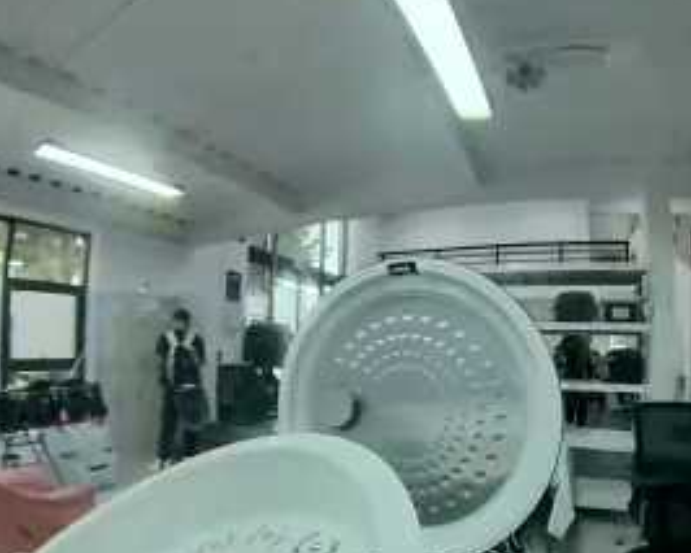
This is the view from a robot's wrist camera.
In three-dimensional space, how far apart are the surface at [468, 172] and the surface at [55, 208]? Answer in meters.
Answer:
3.972 m
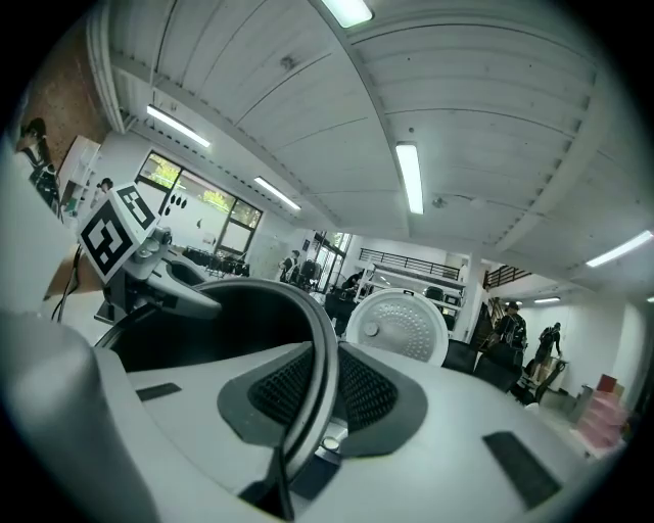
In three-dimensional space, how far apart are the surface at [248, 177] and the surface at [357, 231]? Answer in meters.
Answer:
2.991 m
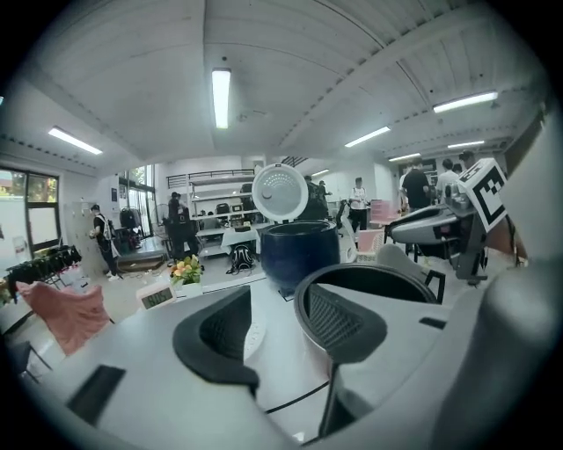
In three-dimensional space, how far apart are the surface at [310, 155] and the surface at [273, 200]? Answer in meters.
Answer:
4.245 m
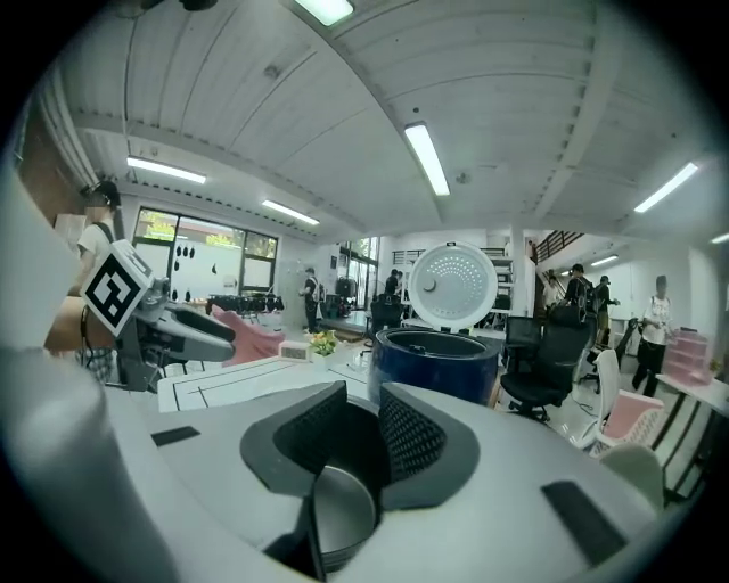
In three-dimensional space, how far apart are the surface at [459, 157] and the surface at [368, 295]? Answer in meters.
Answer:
4.171 m
